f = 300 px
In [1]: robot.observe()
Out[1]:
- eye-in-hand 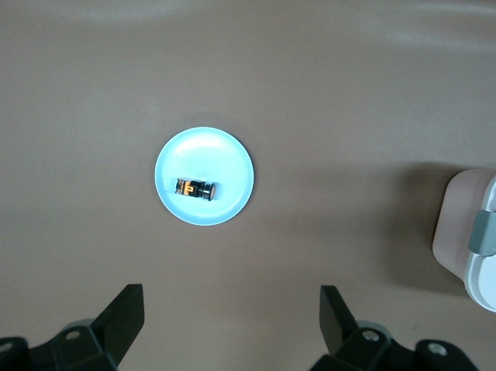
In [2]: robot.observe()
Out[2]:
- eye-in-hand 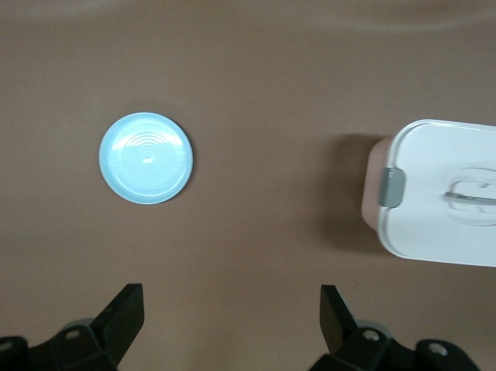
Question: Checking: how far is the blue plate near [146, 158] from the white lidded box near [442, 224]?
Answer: 22 inches

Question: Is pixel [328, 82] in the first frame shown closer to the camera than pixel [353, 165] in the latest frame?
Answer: yes

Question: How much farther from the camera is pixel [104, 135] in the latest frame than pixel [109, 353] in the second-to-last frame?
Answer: 20 inches

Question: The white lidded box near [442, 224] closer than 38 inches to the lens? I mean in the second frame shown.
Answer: yes

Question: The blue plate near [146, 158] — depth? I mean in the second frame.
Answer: 24 inches

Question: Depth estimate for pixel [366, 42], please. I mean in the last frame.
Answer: 24 inches

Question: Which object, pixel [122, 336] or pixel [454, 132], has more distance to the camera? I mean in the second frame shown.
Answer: pixel [454, 132]

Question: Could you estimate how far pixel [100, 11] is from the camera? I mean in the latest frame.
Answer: 23 inches

